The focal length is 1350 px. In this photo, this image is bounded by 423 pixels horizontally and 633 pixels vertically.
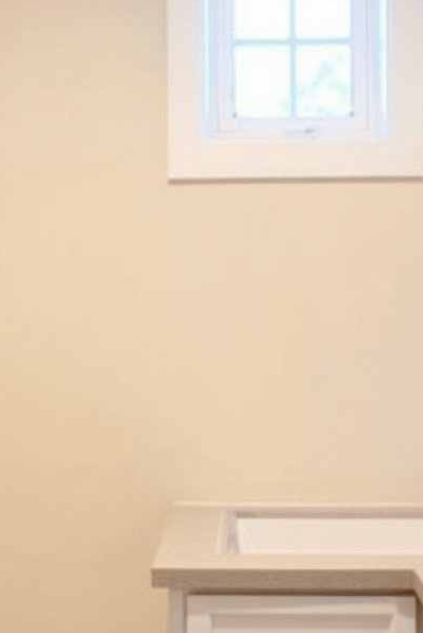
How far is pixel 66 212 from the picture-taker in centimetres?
289

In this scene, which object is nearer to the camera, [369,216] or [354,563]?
[354,563]

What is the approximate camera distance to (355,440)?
9.52 ft

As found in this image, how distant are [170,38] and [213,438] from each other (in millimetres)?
853

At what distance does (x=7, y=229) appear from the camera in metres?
2.89

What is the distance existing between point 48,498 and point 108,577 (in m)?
0.21

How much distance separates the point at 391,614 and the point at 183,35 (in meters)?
1.27

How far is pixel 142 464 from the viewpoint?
2.90 metres

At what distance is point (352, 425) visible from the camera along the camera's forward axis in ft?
9.52

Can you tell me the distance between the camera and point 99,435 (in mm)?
2895

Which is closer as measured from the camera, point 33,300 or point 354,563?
point 354,563

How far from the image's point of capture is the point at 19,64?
2.88 meters

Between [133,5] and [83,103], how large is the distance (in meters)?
0.23

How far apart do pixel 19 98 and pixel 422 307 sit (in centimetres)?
97

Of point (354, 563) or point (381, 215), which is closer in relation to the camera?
point (354, 563)

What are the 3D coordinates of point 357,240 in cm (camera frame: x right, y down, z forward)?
(31, -16, 289)

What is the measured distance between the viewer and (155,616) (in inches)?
114

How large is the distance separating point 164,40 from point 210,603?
1201mm

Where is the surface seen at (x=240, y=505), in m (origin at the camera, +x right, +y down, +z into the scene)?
(0.06, 0.40, 2.88)

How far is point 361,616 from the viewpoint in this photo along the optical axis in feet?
7.80

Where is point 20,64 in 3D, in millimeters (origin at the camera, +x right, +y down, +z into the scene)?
(-407, -538, 2881)
